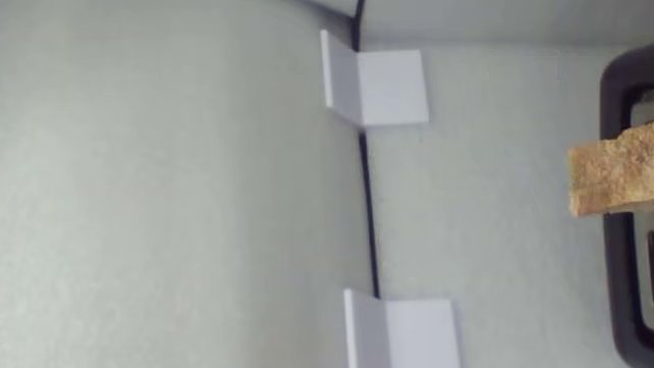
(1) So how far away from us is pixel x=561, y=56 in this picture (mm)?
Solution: 662 mm.
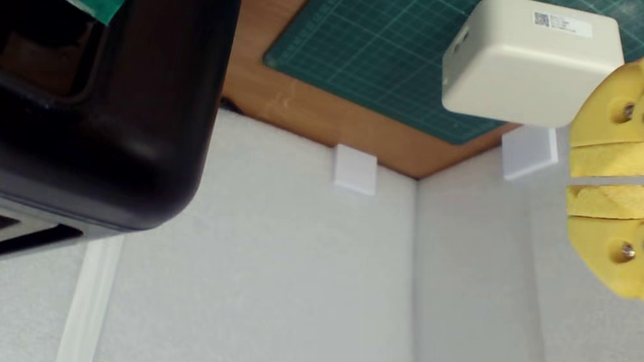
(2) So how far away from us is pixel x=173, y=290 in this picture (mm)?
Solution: 575 mm.
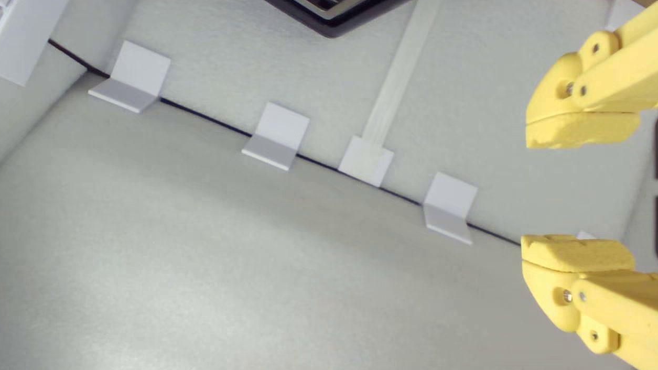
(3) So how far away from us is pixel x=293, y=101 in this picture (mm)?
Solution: 594 mm.
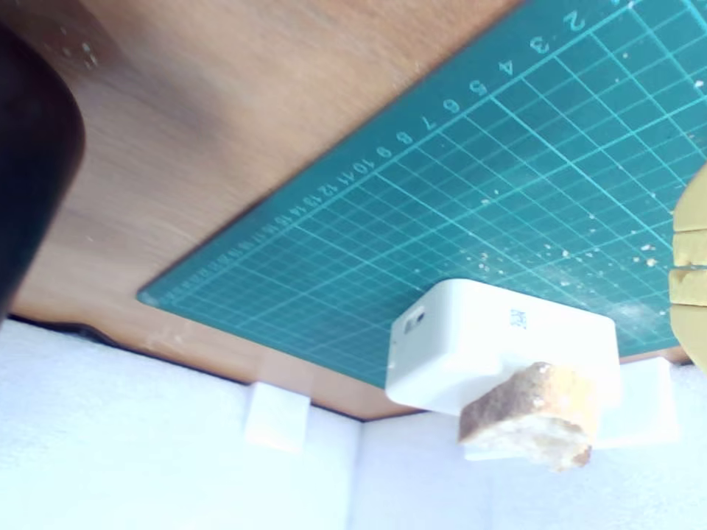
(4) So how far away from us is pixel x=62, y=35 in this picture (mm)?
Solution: 237 mm.
